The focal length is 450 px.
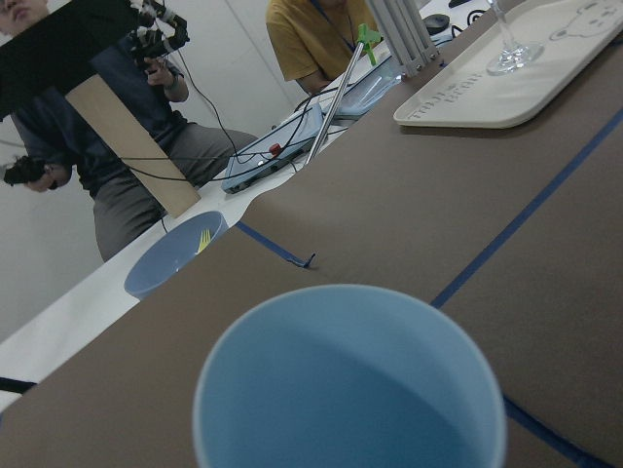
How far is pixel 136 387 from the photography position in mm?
471

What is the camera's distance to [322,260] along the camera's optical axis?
46.7 centimetres

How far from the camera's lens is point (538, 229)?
340 mm

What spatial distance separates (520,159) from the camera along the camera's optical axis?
0.419m

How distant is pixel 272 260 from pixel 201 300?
101 millimetres

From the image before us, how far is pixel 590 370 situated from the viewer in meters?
0.242

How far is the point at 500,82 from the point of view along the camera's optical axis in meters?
0.555

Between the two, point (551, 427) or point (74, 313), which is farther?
point (74, 313)

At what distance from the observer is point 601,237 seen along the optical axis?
0.304m

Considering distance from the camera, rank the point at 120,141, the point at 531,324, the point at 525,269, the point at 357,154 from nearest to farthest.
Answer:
the point at 531,324 → the point at 525,269 → the point at 357,154 → the point at 120,141

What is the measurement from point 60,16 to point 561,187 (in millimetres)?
1084

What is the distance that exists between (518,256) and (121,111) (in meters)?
1.041

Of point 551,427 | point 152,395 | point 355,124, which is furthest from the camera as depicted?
point 355,124

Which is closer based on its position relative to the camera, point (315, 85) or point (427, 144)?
point (427, 144)

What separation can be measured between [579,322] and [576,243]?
6.9 cm

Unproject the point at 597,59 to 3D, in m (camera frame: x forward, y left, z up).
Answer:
(0.479, -0.303, 0.188)

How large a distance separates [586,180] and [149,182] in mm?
1031

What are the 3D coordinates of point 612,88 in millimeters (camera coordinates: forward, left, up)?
(424, -283, 140)

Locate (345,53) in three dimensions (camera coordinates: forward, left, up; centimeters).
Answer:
(166.4, -12.2, 67.4)

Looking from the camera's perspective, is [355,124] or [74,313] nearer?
[355,124]

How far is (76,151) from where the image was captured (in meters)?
1.526

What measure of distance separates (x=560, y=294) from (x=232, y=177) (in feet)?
3.018

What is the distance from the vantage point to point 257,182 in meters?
1.076
